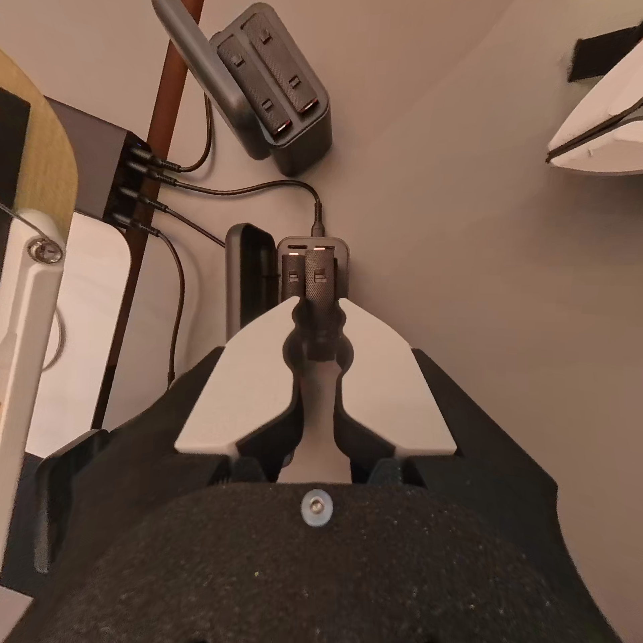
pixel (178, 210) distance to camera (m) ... 0.225
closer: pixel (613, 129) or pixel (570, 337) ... pixel (613, 129)
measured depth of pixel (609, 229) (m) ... 0.204
